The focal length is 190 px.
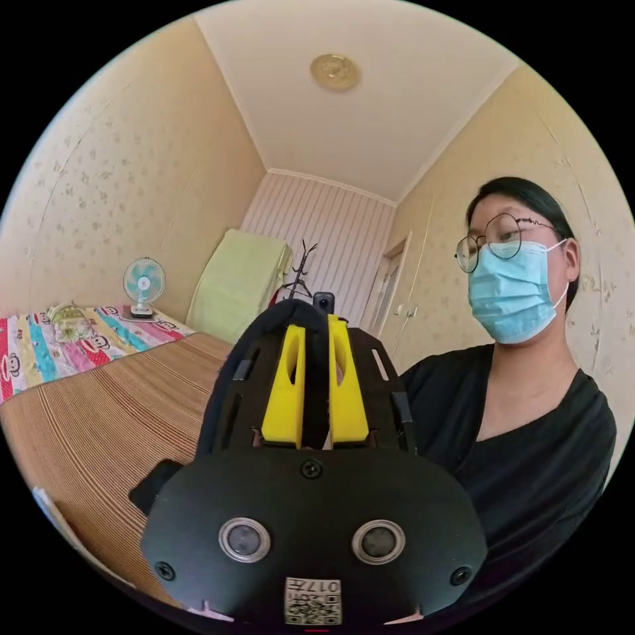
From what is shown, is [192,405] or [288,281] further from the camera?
[288,281]

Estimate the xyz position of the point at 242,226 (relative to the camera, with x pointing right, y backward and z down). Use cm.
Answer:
(-106.5, -217.8, -132.9)

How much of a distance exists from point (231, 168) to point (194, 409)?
225.1 centimetres

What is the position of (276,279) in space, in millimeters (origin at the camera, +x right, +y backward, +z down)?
(-521, -2102, -535)

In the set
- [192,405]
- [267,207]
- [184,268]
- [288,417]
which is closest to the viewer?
[288,417]

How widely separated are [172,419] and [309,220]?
2.475 metres

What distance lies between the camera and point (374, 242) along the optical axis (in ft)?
7.469

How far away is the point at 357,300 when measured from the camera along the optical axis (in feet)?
7.664

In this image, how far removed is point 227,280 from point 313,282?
1.032 meters

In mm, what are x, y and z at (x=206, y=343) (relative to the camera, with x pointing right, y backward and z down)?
(-779, -1124, 124)

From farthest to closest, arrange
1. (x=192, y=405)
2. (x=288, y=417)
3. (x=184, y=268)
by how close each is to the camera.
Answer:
(x=184, y=268) → (x=192, y=405) → (x=288, y=417)

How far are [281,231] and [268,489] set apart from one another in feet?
8.469

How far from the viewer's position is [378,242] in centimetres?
227.8

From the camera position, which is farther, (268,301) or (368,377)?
(268,301)

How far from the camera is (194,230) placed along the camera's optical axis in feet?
4.785

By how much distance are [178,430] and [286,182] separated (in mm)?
2922

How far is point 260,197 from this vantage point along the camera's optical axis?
2164 mm

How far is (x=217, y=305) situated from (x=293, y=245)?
1181mm

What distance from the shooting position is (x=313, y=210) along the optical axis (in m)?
2.225

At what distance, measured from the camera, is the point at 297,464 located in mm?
47

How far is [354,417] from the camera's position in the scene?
0.067 m

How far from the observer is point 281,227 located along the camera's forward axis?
2222mm

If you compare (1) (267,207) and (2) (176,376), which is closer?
(2) (176,376)
